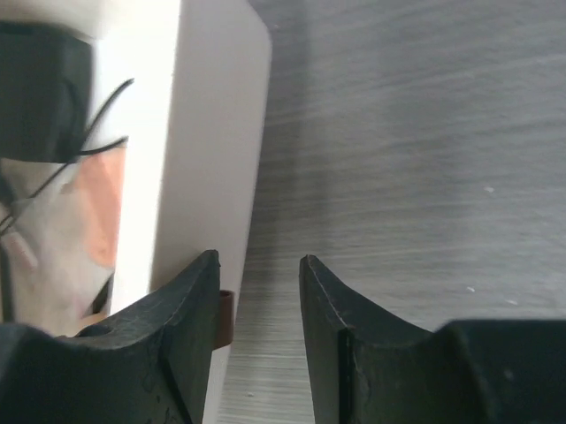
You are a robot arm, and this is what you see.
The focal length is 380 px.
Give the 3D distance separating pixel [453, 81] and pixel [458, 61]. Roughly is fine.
I get 1 centimeter.
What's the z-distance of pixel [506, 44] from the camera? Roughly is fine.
21 centimeters, roughly.
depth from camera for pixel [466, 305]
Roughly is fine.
About 22 centimeters from the camera.
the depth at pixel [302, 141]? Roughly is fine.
It's 25 centimeters away.
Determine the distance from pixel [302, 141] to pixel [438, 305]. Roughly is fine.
The distance is about 13 centimeters.
